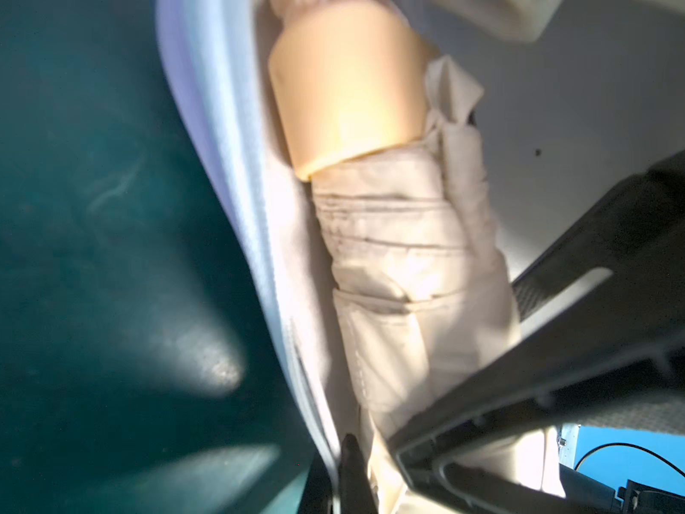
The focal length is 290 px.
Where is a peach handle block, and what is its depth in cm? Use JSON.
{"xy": [347, 61], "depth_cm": 4.9}
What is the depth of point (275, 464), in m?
0.087
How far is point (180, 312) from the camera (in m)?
0.062
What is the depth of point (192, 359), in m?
0.066
